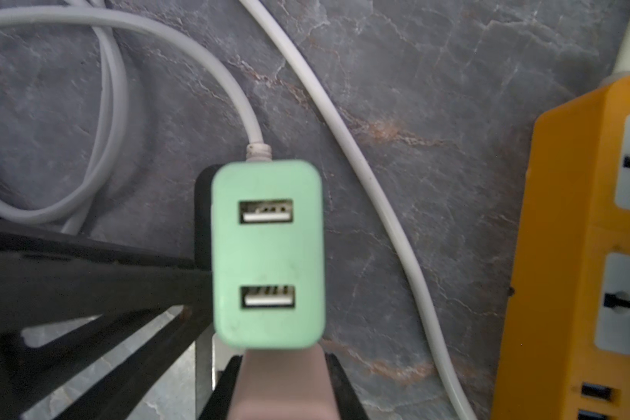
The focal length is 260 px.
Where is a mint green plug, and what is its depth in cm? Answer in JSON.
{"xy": [267, 196], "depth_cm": 5.8}
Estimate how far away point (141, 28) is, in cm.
12.7
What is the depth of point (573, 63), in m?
0.13
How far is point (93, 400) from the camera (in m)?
0.07
